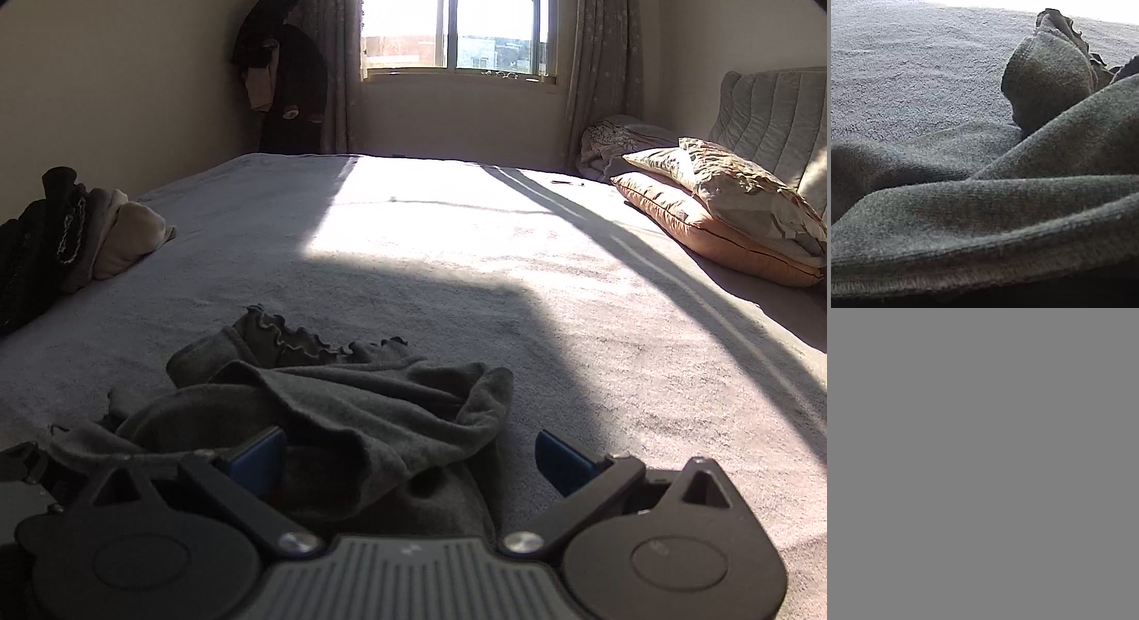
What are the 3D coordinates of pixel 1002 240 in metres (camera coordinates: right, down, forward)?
(0.004, 0.018, 0.083)

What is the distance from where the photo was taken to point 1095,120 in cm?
11.4

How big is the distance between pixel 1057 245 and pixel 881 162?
0.253 ft

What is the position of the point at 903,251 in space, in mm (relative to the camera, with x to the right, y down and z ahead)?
(-19, 22, 87)

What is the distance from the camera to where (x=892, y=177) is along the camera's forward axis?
131mm

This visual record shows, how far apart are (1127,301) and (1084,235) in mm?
60

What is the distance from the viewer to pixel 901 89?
0.865ft

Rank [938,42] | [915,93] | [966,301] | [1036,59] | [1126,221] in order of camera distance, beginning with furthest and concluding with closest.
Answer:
[938,42], [915,93], [1036,59], [966,301], [1126,221]

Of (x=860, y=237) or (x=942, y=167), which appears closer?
(x=860, y=237)

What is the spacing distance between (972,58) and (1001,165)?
21.3 centimetres

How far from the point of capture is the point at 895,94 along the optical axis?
258mm

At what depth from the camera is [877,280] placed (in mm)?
86

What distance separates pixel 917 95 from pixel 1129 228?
20.2 cm

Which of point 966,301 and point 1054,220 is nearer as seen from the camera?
point 1054,220

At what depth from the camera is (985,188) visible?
0.100 meters

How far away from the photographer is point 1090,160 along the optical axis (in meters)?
0.108

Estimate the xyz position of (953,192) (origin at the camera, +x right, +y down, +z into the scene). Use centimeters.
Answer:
(-0.8, 1.0, 10.1)

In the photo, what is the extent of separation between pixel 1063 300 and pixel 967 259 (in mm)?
58

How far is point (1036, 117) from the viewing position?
15.5 cm

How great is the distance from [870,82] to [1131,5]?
0.399 meters

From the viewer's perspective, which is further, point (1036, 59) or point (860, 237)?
point (1036, 59)

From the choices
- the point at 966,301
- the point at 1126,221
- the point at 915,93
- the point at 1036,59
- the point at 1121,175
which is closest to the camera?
the point at 1126,221

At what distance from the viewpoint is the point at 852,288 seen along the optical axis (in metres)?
0.087
